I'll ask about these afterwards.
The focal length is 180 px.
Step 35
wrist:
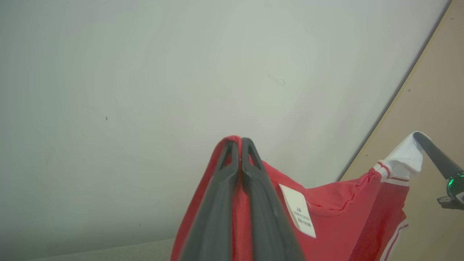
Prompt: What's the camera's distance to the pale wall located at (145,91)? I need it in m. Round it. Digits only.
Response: 0.41

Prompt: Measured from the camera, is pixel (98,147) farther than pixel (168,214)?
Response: no

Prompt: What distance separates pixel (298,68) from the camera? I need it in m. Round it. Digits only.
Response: 0.65

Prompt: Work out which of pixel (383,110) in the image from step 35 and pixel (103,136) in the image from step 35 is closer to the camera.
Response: pixel (103,136) in the image from step 35

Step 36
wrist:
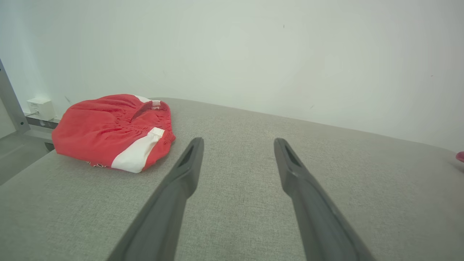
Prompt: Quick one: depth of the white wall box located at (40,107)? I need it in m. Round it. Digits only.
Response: 0.73

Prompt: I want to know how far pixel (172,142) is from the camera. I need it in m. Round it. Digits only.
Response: 0.32

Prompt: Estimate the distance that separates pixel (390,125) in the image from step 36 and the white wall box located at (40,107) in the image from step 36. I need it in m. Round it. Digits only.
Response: 1.50

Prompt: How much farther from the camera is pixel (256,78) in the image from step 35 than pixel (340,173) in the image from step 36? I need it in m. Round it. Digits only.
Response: 0.27

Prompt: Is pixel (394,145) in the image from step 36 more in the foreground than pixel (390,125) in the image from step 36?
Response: yes

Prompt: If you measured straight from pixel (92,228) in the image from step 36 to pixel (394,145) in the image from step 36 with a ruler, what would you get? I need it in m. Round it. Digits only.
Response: 0.64

